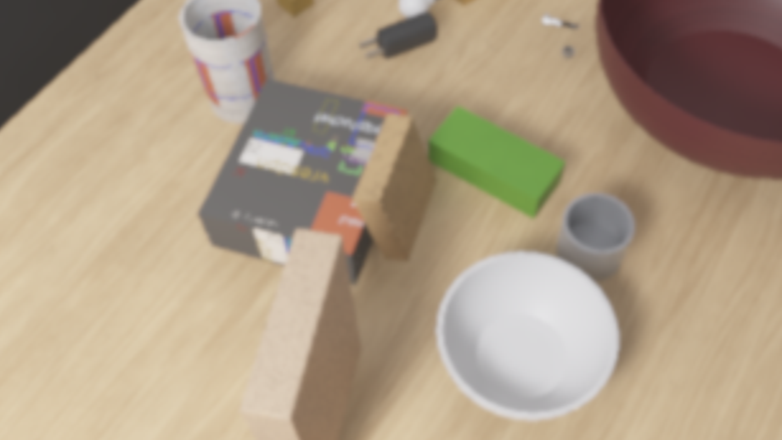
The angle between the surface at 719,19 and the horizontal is 34 deg.
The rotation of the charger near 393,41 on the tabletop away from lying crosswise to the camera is 25 deg.
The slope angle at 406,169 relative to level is 74 deg.
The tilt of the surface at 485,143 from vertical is 90 deg.
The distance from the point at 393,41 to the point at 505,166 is 15 centimetres.
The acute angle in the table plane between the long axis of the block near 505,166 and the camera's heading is 51 deg.
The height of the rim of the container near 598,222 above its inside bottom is 4 centimetres.
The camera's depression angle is 59 deg.
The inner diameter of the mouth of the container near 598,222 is 4 centimetres.
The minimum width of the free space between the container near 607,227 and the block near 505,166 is 2 centimetres.
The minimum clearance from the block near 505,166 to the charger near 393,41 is 8 centimetres.
